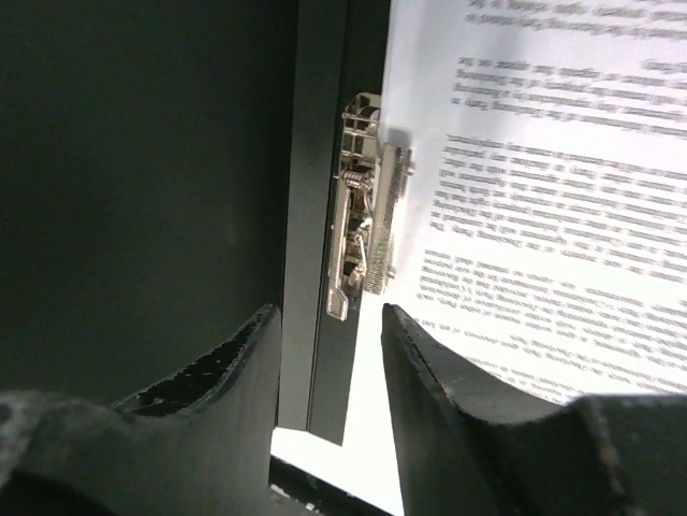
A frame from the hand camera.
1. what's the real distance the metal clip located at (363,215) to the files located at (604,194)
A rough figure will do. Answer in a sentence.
The distance is about 9 cm.
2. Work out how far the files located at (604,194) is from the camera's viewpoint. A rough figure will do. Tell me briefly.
Roughly 15 cm.
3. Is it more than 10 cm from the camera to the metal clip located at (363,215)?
yes
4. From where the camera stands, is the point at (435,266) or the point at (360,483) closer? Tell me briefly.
The point at (435,266), it seems.
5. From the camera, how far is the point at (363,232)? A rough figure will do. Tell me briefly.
20 cm.
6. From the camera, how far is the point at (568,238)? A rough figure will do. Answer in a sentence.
Its depth is about 17 cm.
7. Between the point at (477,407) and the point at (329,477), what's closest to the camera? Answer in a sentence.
The point at (477,407) is nearer.
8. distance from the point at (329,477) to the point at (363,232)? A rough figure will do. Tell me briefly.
Close to 18 cm.
